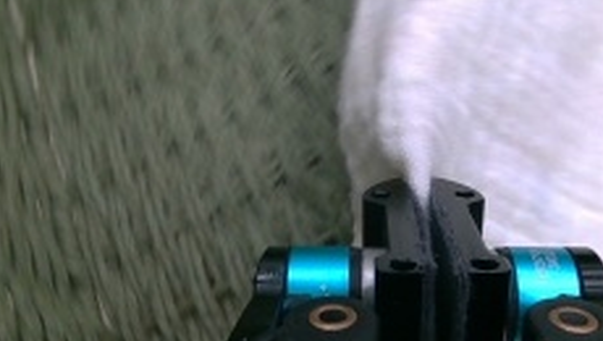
> How far away does the spot at (418, 179) sit from the point where this was shot?
4.3in
> Please tell me the depth of the spot at (575, 334) as seen from the camera.
2.5in
> Kindly provide the distance between the spot at (216, 237) and the spot at (1, 85).
3.1in
> Tell me how far into the scene the spot at (216, 237) sits, measured from the camera.
6.2in
> between the spot at (279, 292) and the spot at (77, 100) which is further from camera
the spot at (77, 100)
> How far does the spot at (575, 334) sit from the spot at (418, 179)?
2.0in
> Measure the spot at (507, 321) to the spot at (77, 100), straight line.
5.9in
